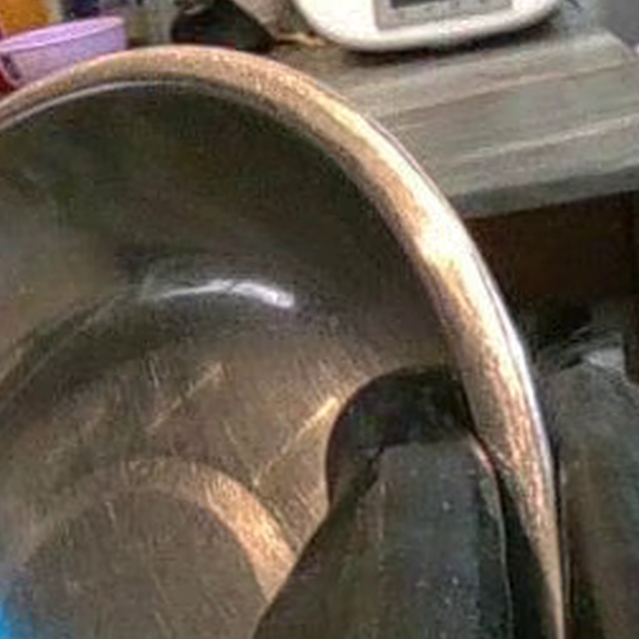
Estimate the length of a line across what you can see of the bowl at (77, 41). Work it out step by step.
Actual size ≈ 12.2 cm
Opposite edges: (0, 65), (124, 28)
Size in the image = √((124 - 0)² + (65 - 28)²) = 129 px
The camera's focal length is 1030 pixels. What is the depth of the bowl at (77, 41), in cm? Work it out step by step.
Depth = focal length × actual size / size in the image = 1030 × 12.2 / 129 = 97.4 cm
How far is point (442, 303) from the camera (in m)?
0.087
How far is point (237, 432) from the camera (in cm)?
15.1
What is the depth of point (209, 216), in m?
0.147
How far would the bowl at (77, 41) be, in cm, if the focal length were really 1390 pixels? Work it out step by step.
Depth = focal length × actual size / size in the image = 1390 × 12.2 / 129 = 131.5 cm
